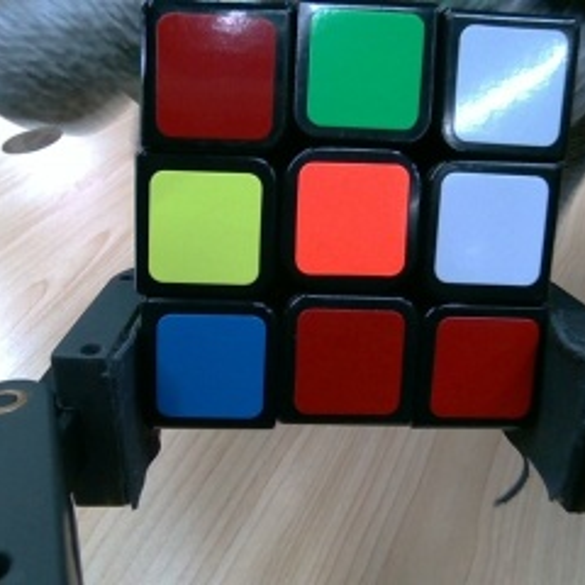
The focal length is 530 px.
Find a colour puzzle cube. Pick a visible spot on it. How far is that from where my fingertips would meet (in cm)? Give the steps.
Where the fingertips would meet: at (318, 322), depth ≈ 11.2 cm
Colour puzzle cube: at (354, 123), depth ≈ 7.8 cm
Forward = object depth - fingertip depth = 7.8 - 11.2 = -3.4 cm
Right of the fingertips ≈ 0.2 cm
Down from the fingertips ≈ -3.2 cm
Total distance = sqrt(forward^2 + right^2 + down^2) = sqrt((-3.4)^2 + 0.2^2 + (-3.2)^2) = 4.7 cm
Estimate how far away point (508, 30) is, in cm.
7.6
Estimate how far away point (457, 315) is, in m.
0.082
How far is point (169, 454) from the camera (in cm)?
19.4
